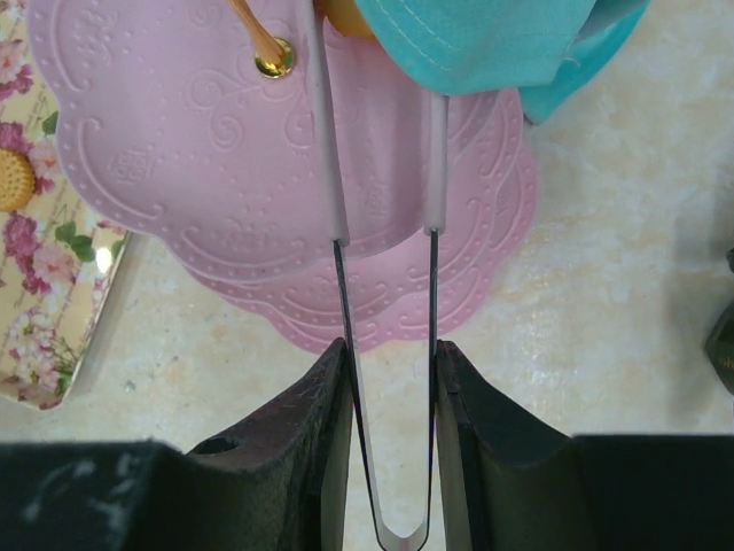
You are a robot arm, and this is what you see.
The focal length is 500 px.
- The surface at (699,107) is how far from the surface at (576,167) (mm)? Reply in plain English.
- The real-world distance between the surface at (576,167) and the surface at (699,107) is approximately 103 millimetres.
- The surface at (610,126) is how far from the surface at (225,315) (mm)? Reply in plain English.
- The real-world distance between the surface at (225,315) and the surface at (610,126) is approximately 329 millimetres.
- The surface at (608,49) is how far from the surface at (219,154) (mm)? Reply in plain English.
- The real-world distance between the surface at (219,154) and the surface at (608,49) is approximately 289 millimetres.
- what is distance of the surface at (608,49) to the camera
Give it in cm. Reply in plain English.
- The range from the camera to the surface at (608,49) is 33.0 centimetres.
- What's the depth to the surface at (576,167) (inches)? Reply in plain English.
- In camera coordinates, the surface at (576,167) has a depth of 14.3 inches.
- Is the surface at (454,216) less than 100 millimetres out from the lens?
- no
